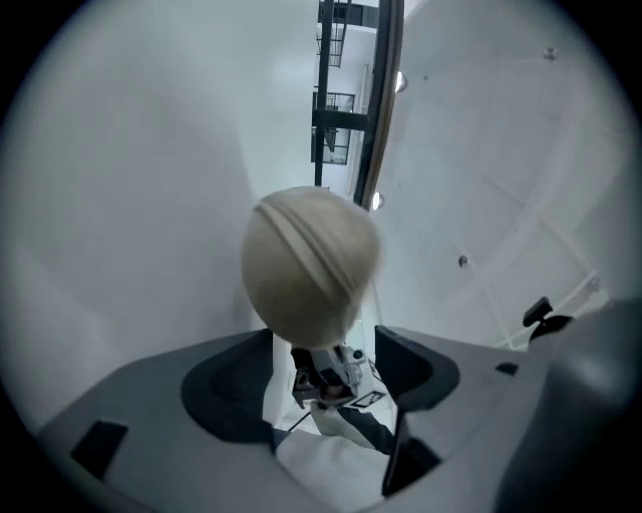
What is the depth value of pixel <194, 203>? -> 7.7 cm.
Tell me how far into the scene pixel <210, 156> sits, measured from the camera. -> 8.5 cm.
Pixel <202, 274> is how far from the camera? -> 8.6 cm.
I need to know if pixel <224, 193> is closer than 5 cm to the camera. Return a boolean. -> False
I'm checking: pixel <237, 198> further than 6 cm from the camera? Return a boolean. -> True
